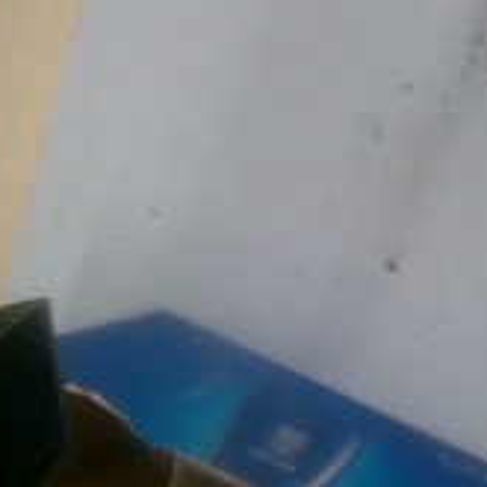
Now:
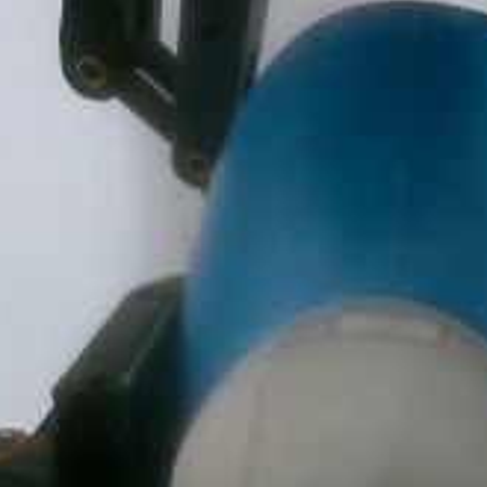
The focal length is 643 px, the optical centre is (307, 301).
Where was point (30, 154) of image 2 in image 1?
out of view
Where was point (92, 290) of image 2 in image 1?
[367, 58]
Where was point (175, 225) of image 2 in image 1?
[472, 25]
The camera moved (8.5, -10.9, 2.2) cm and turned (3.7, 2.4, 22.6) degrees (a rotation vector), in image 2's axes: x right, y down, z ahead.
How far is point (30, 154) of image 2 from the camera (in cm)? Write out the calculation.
In image 1: out of view, so can't triangulate
Estimated depth ~ 34.6 cm
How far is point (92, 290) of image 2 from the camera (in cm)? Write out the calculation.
In image 1: (367, 58)
Lens distortion: small
With the camera's turn undone = (367, 58) rotated by (-3.7, -2.4, -22.6) degrees = (252, 104)
Shift in y = 104 - 290 = -186 px
Pixels from centre = 104 - 301 = -197 px
Depth = (focal length * move down - pixels from centre * move ahead) / shift = (643 * (-10.9) - (-197) * 2.2) / (-186) = (-7008.7 - (-433.4)) / (-186) = -6575.3 / (-186) = 35.4 cm
